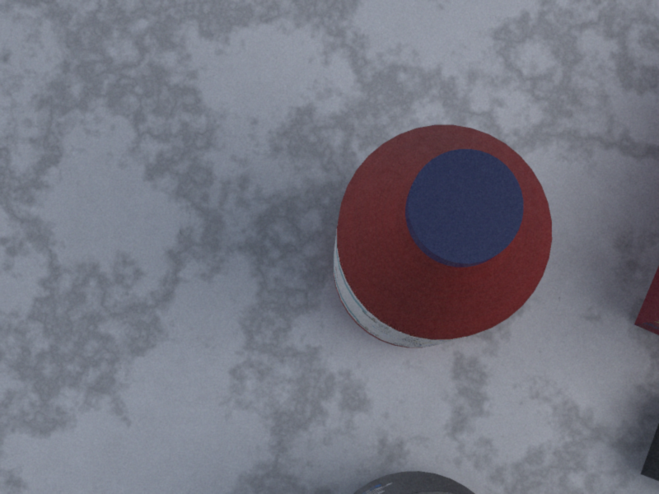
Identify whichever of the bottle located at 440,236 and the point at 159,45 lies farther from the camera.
Looks like the point at 159,45.
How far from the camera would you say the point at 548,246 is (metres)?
Looks like 0.431 m.
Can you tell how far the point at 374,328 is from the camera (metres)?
Somewhere near 0.507 m.
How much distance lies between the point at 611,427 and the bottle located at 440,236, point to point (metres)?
approx 0.230 m
